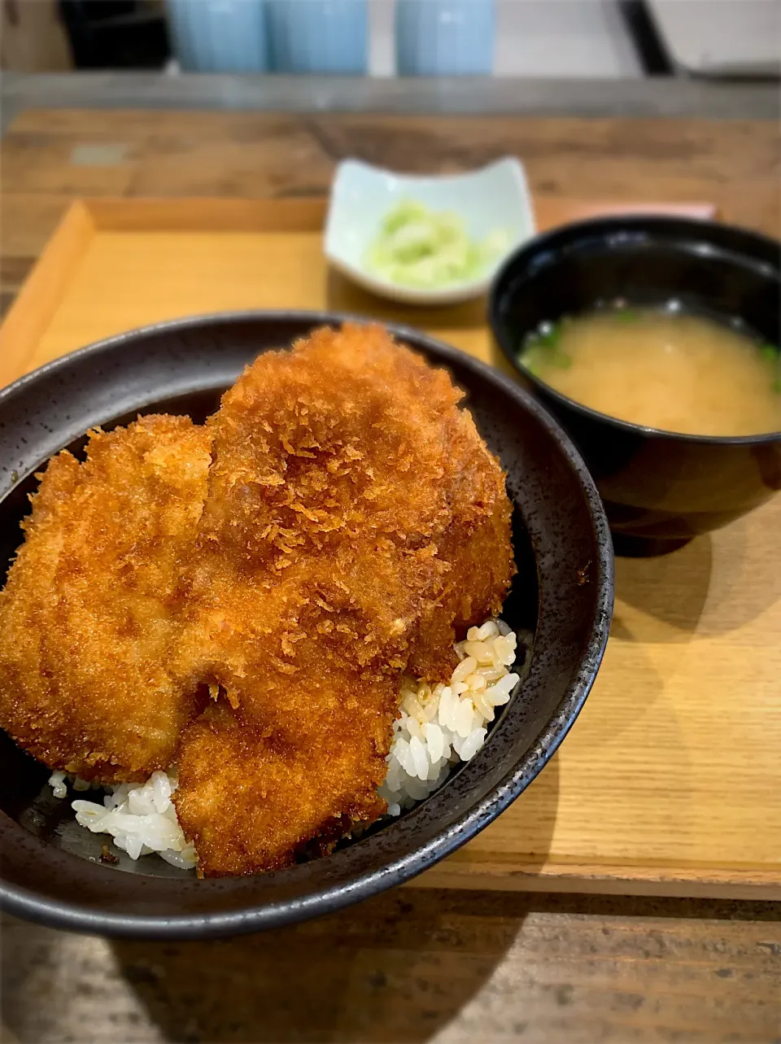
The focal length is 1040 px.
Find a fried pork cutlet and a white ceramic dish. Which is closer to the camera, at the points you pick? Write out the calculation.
Fried pork cutlet: at (329, 587), depth ≈ 24.3 cm
White ceramic dish: at (437, 193), depth ≈ 45.8 cm
Compare the depths: 24.3 < 45.8
Closer to the camera: fried pork cutlet
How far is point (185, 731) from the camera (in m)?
0.248
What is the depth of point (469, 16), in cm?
58.0
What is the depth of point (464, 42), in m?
0.587
